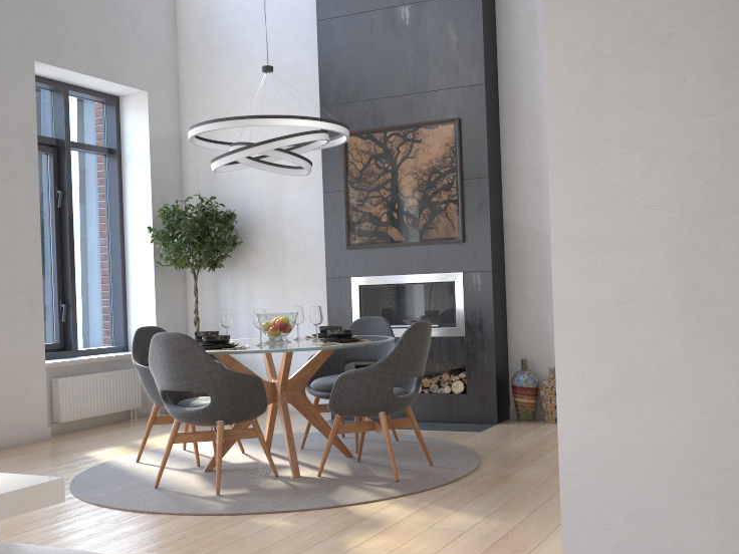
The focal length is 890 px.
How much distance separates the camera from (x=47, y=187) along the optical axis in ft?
25.8

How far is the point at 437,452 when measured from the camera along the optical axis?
19.0 ft

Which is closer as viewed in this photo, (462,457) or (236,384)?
(236,384)

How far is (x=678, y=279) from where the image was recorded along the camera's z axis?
2020 millimetres

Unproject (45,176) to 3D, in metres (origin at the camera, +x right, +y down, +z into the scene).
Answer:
(-2.80, -0.87, 7.86)

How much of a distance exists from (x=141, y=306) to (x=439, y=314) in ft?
9.72

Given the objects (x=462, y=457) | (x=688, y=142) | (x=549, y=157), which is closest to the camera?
(x=688, y=142)

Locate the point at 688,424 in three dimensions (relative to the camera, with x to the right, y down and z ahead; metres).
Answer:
(0.73, 0.34, 2.01)

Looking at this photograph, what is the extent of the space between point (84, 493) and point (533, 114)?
14.3 ft

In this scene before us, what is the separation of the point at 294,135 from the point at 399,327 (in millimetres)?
2457

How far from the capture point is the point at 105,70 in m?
7.90

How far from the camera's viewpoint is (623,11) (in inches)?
81.8

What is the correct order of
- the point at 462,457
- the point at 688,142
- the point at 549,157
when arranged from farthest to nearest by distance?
the point at 462,457, the point at 549,157, the point at 688,142

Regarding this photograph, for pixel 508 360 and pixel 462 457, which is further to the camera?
pixel 508 360

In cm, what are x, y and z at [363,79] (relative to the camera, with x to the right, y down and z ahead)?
(-4, -164, 746)

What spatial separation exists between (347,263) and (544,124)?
198cm

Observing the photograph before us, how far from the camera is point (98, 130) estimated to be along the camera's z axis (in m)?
8.44

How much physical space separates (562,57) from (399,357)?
300cm

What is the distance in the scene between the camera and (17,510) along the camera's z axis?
277cm

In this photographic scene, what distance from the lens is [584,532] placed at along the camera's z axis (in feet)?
6.95

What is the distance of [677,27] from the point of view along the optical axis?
2020 mm

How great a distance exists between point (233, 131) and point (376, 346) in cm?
309
